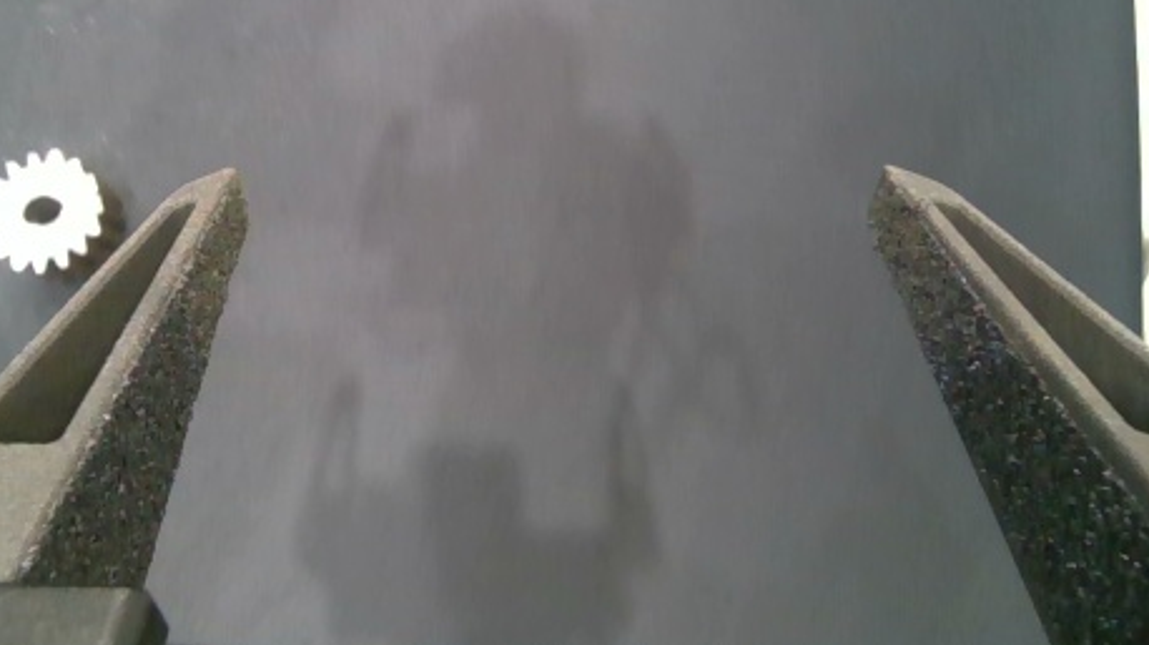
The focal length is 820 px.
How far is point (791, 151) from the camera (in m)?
0.339
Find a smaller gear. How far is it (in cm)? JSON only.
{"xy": [51, 227], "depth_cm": 28.9}
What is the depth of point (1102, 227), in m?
0.340
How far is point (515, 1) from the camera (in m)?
0.347
